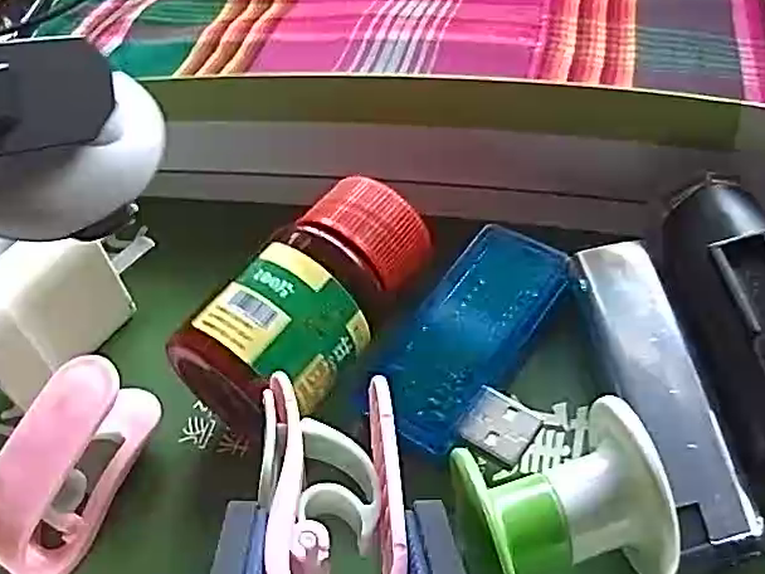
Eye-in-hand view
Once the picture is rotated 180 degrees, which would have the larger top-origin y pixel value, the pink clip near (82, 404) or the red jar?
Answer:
The red jar
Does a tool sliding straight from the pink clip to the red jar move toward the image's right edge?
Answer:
Yes
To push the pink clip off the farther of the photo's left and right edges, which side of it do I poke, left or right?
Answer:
Left
